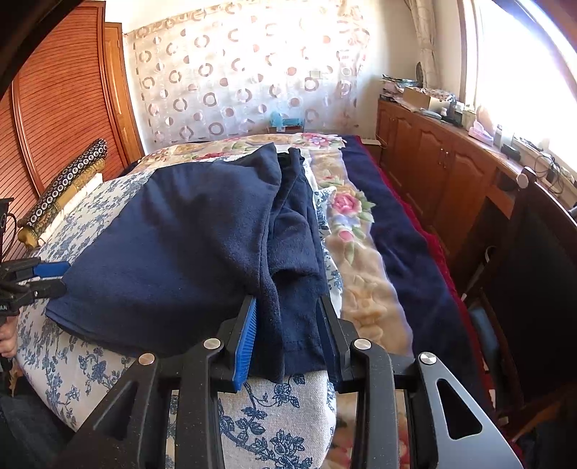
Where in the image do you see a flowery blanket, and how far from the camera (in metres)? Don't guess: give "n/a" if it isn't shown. (356,260), 0.62 m
